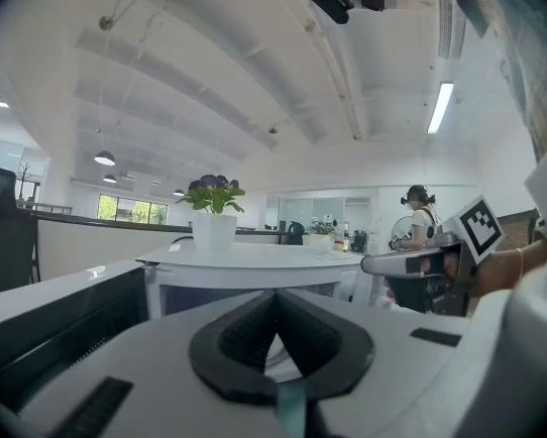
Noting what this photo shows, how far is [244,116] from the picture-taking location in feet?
10.416

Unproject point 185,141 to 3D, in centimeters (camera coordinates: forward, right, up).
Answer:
(369.9, -255.3, 220.4)

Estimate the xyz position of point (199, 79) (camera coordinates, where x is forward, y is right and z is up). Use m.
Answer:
(2.025, -1.399, 2.608)

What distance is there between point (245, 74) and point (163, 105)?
2061mm

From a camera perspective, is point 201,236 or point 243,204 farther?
point 243,204

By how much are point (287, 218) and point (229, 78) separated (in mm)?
4103

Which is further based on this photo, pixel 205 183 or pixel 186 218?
pixel 186 218

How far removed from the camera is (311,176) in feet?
12.793

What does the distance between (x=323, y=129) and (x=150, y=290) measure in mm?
4053

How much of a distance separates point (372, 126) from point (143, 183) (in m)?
7.107

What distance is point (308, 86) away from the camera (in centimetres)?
211.4

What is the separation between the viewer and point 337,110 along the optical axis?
100.27 inches

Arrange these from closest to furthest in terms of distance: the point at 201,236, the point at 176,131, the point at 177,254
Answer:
the point at 177,254 → the point at 201,236 → the point at 176,131

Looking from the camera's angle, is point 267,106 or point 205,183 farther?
point 267,106

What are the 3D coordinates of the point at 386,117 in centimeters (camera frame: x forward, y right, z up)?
(234.3, 235.1, 207.2)

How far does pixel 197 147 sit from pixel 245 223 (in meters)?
2.863

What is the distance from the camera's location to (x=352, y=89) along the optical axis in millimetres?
1819

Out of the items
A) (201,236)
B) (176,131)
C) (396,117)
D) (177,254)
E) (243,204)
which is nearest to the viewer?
(177,254)

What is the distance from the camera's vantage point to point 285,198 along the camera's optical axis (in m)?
4.988

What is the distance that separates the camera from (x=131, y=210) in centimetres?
412.9

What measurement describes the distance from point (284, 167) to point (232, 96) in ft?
7.736

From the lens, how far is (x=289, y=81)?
2.068 metres

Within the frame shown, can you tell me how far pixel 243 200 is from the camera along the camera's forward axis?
5105 millimetres
